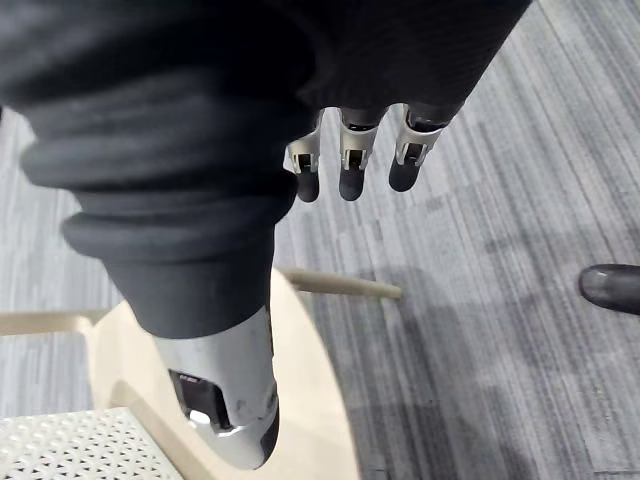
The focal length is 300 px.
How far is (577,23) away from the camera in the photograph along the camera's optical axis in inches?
20.31

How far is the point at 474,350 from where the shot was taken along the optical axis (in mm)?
509

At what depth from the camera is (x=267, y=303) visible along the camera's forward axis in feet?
0.220

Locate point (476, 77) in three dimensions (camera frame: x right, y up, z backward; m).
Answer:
(0.041, 0.044, -0.076)

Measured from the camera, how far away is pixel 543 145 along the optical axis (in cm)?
51.3

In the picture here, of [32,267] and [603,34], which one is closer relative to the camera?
[603,34]

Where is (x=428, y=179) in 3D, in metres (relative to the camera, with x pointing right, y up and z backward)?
(0.229, 0.141, -0.594)

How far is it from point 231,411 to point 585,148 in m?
0.651

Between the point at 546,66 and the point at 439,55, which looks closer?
the point at 439,55

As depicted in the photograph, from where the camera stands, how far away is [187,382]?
0.065 meters

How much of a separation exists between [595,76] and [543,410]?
0.547 meters

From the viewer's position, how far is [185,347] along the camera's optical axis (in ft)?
0.198

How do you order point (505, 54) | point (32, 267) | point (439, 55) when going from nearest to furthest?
point (439, 55) < point (505, 54) < point (32, 267)

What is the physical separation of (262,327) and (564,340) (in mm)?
565

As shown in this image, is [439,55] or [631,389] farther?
[631,389]

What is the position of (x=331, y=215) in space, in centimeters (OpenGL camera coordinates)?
(4.4, 8.1, -68.8)

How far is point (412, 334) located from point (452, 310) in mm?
83

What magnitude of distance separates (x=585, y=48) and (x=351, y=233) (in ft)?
1.686

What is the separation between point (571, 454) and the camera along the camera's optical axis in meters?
0.428

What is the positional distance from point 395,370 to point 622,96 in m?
0.587

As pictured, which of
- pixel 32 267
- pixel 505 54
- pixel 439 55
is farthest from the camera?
pixel 32 267

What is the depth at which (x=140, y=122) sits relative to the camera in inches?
1.65

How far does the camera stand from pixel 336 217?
68.1cm
